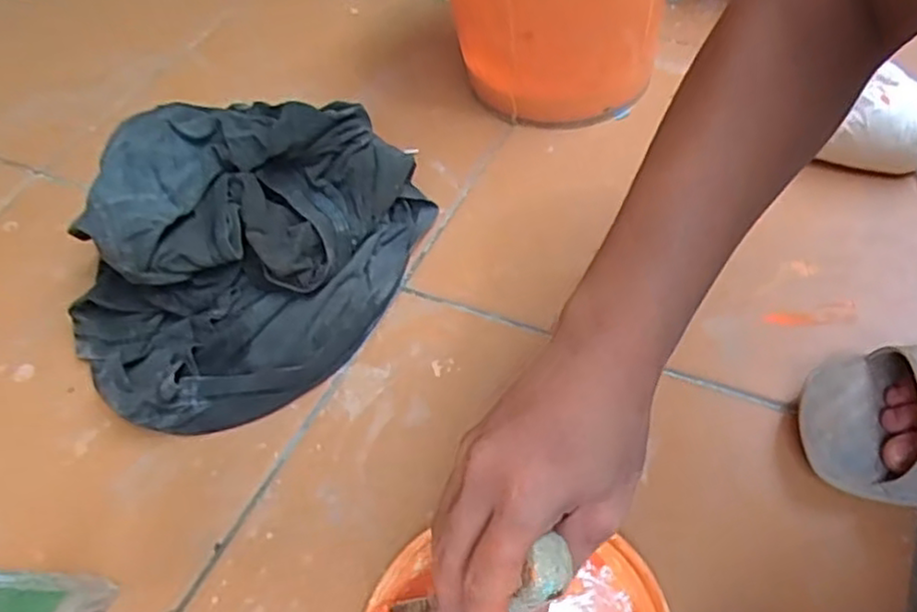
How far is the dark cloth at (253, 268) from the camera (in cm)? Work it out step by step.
Opposite edges: (70, 226), (431, 226)
Actual size ~ 27.4 cm
Size in the image = 431 - 70 = 361 px
Focal length ~ 700 px
Distance = focal length * actual size / size in the image = 700 * 27.4 / 361 = 53.1 cm
